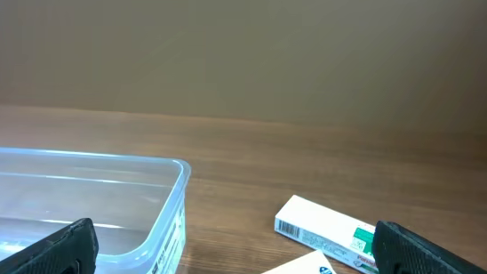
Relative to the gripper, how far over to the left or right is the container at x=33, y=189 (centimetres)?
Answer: 24.3 cm left
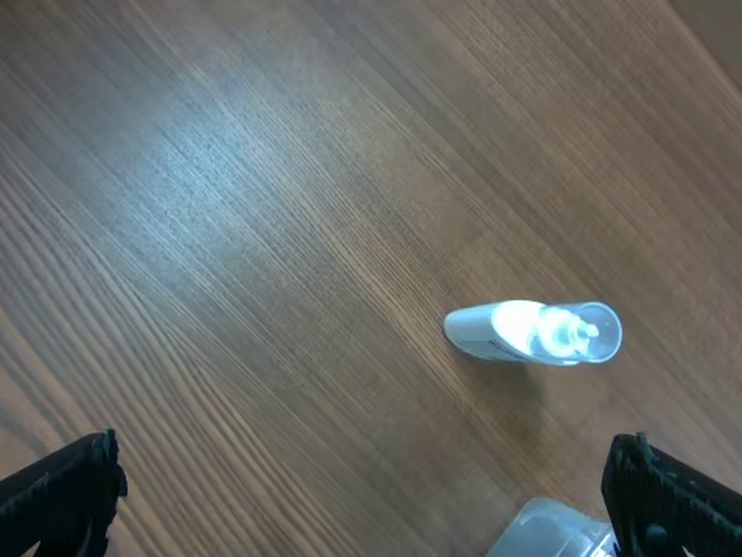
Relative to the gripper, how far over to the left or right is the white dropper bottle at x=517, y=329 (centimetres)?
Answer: 8.5 cm right
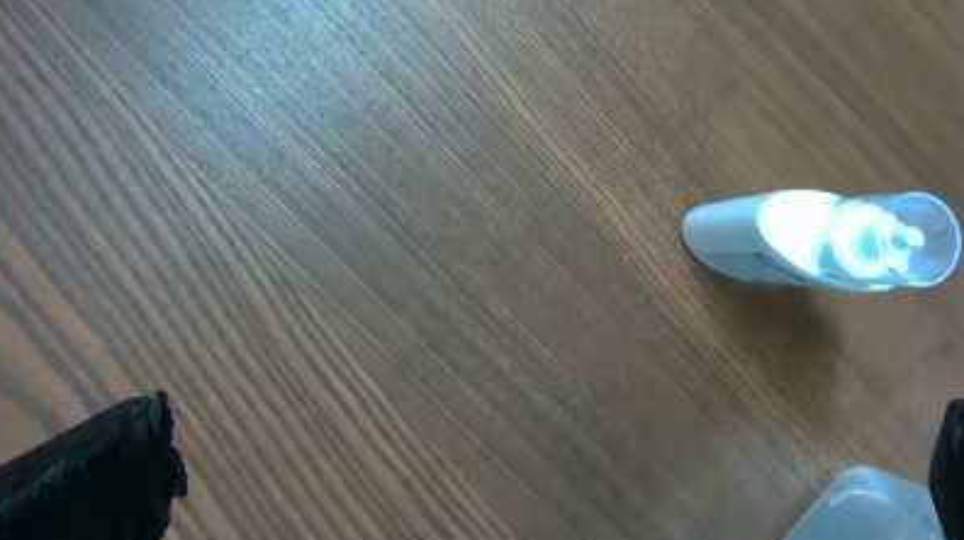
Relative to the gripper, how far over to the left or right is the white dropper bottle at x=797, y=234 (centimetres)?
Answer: 8.5 cm right
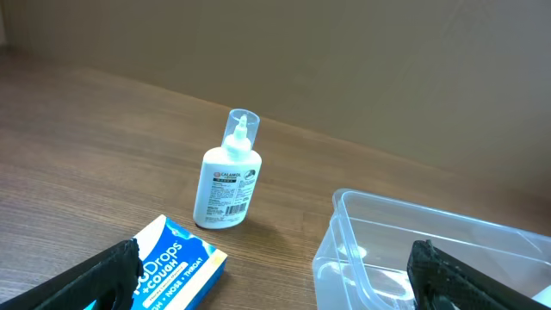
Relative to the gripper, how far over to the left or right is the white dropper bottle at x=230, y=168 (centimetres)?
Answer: 4.4 cm left
